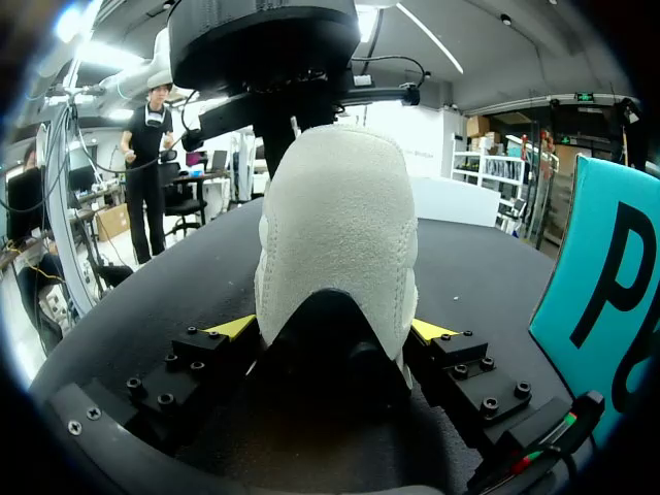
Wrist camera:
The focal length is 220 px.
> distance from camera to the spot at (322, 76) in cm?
about 9.4 centimetres
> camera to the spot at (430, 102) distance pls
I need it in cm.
about 386.2 centimetres
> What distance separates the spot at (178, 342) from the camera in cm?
about 6.1 centimetres
